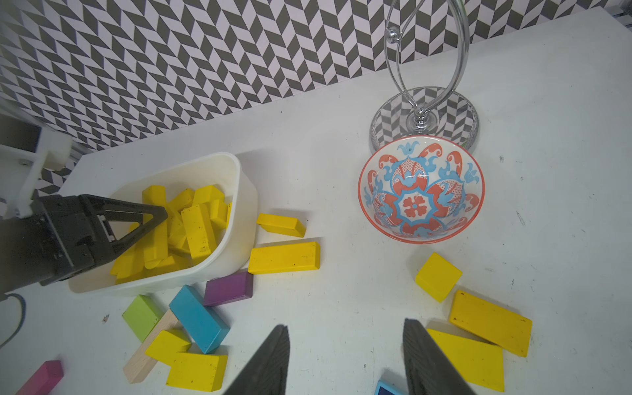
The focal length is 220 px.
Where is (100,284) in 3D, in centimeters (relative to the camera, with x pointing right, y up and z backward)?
(-31.5, -10.2, -30.2)

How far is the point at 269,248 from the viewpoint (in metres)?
0.282

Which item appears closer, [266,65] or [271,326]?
[271,326]

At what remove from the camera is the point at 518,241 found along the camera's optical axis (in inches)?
9.13

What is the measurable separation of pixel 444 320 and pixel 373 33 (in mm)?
418

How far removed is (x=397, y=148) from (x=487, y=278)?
157 mm

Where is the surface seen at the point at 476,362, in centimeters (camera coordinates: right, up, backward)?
(12.3, -12.3, -18.5)

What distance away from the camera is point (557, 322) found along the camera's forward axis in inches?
7.67

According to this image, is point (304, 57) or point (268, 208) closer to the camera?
point (268, 208)

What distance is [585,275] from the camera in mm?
205

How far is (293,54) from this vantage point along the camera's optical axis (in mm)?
406

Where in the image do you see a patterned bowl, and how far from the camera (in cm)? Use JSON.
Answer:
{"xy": [422, 187], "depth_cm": 27.2}

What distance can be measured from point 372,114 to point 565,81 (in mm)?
266

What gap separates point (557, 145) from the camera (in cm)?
26.9

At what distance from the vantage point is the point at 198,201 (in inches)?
13.09

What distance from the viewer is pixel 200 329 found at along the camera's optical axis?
0.849 feet

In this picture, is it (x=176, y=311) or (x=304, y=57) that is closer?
(x=176, y=311)

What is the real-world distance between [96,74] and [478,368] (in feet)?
2.342
